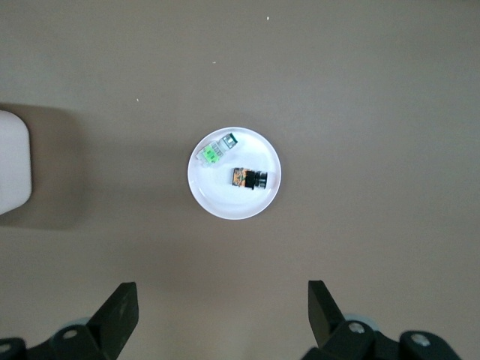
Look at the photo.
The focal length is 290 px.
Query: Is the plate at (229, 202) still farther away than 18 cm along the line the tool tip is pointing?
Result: yes
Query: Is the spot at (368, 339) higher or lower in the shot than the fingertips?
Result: lower
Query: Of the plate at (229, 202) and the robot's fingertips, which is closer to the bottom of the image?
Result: the robot's fingertips
